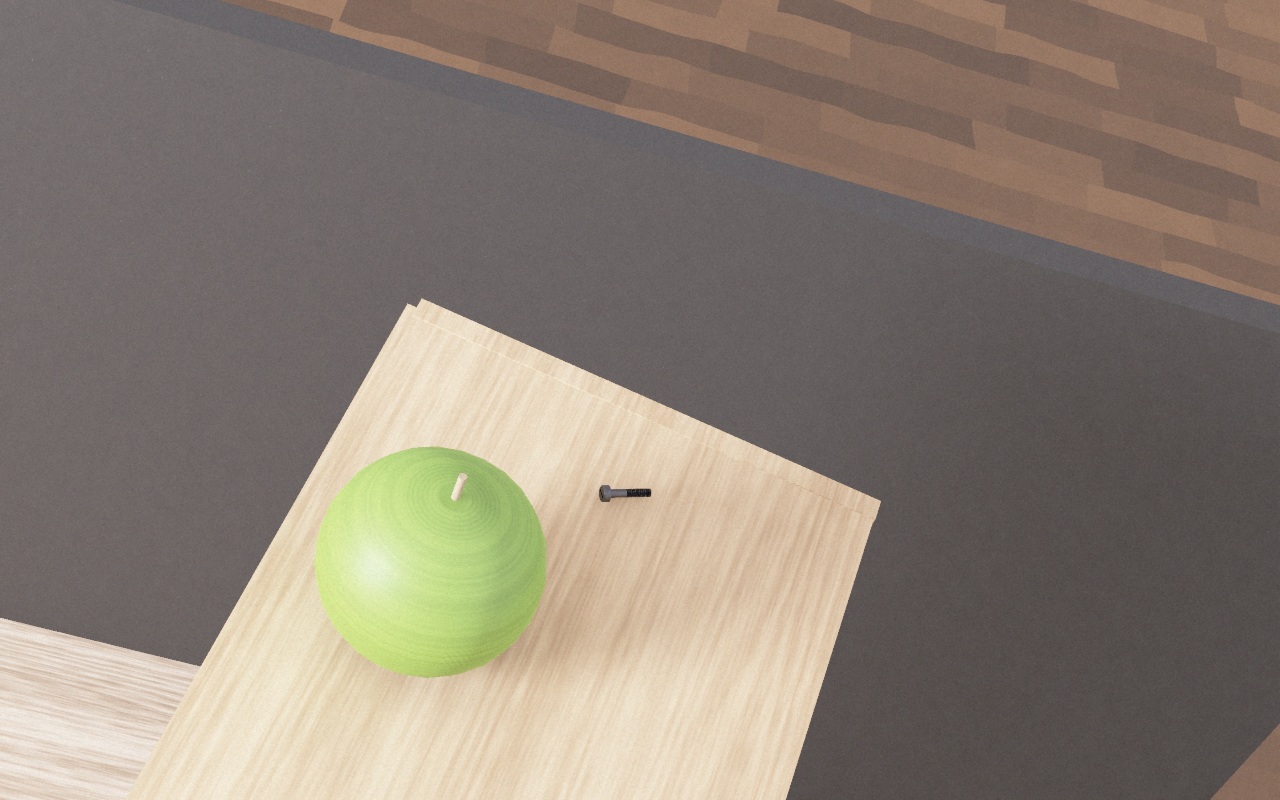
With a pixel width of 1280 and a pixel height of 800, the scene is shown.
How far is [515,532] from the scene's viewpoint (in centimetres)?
66.8

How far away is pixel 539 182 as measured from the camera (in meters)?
1.058

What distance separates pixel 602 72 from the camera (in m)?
2.973

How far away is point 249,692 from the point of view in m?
0.677

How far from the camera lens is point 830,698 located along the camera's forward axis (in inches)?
52.55

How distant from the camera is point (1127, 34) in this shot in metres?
3.372

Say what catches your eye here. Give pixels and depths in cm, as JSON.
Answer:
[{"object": "bolt", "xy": [621, 493], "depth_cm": 76.3}]

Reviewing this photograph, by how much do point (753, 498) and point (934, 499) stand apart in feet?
1.405

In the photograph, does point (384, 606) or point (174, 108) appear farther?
point (174, 108)

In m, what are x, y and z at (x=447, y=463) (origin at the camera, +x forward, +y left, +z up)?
(0.674, 0.057, -0.019)

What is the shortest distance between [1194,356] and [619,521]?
1.451 feet

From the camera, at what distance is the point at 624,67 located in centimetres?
299.2

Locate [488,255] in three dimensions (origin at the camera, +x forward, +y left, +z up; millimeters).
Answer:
(1096, 73, 70)

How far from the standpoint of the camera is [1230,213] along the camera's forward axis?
124.56 inches

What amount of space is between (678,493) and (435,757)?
0.142m

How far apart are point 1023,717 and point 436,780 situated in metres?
0.717

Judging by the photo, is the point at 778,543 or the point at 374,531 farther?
the point at 778,543

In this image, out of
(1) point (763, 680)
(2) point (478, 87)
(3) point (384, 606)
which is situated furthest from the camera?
(2) point (478, 87)
